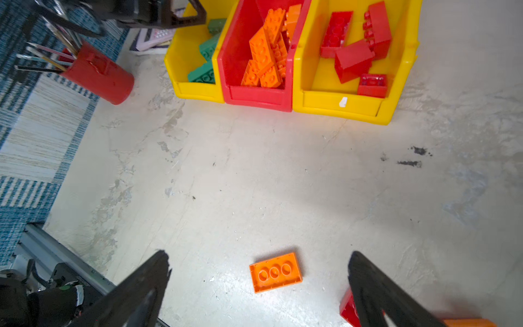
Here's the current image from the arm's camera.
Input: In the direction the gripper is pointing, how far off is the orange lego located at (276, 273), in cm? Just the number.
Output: 9.0
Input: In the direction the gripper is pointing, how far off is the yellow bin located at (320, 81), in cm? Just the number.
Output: 24.7
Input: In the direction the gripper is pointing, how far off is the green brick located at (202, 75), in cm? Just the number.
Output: 32.7
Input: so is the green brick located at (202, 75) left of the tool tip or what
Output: yes
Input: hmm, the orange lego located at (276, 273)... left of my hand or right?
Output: right
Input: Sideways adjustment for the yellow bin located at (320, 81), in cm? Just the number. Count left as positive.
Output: -10.0
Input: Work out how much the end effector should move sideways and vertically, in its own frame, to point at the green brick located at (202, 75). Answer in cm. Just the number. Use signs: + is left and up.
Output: [10.4, 6.6]
